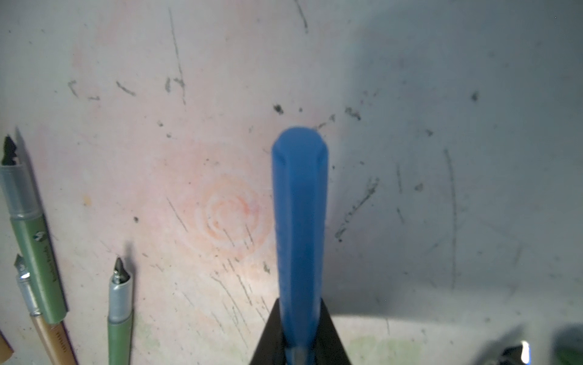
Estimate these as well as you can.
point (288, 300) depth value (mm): 64
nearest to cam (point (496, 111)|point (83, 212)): point (496, 111)
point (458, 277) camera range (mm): 77
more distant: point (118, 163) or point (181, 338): point (181, 338)
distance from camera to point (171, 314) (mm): 125
